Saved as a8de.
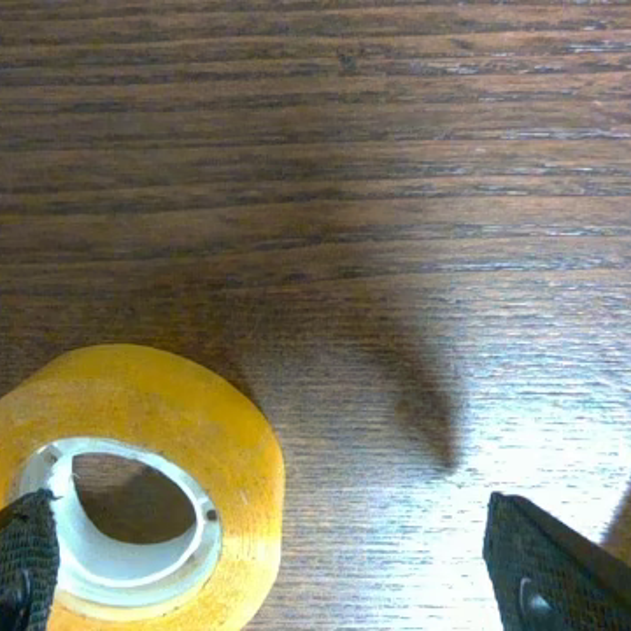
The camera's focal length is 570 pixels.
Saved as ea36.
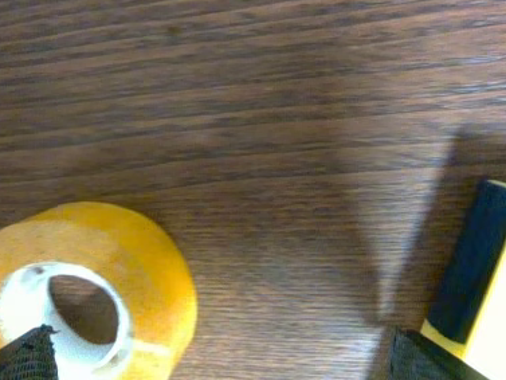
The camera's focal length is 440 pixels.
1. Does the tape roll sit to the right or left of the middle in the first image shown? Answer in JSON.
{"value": "left"}
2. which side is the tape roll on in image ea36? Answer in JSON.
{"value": "left"}
